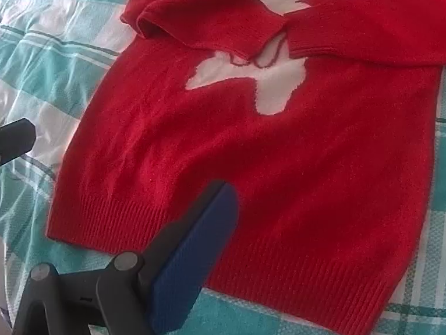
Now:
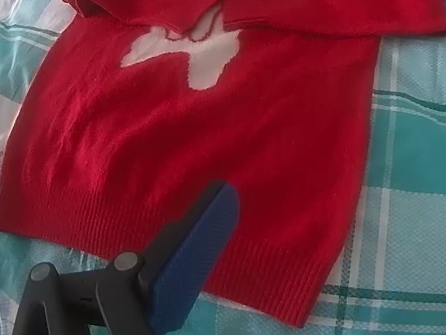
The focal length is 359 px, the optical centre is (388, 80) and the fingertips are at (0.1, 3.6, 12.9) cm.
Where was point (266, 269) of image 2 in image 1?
[332, 287]
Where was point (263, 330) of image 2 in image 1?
out of view
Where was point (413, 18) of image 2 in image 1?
out of view
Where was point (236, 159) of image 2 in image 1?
[305, 183]
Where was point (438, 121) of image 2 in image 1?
out of view
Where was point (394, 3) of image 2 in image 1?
out of view
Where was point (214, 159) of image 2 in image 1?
[283, 182]
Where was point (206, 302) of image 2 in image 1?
[270, 317]
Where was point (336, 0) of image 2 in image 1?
[398, 30]
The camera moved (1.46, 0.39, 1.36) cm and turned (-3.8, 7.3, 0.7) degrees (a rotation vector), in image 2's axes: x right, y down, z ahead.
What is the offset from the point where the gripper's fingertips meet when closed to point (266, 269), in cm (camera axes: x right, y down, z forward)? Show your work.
In image 1: (332, 287)
Lens distortion: too large to triangulate
Estimated depth ≈ 19.1 cm
Right of the camera ≈ -7.5 cm
Down from the camera ≈ 11.7 cm
Offset = (right, down, depth) - fingertips = (-7.5, 11.7, 19.1) - (0.1, 3.6, 12.9) = (-7.6, 8.1, 6.2) cm
Is that point where the fingertips would close? no
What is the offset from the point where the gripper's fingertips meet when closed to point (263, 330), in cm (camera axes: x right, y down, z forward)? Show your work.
In image 1: out of view, so can't triangulate
Estimated depth ≈ 17.2 cm
Right of the camera ≈ -7.7 cm
Down from the camera ≈ 15.4 cm
Offset = (right, down, depth) - fingertips = (-7.7, 15.4, 17.2) - (0.1, 3.6, 12.9) = (-7.8, 11.8, 4.3) cm
Is that point where the fingertips would close? no
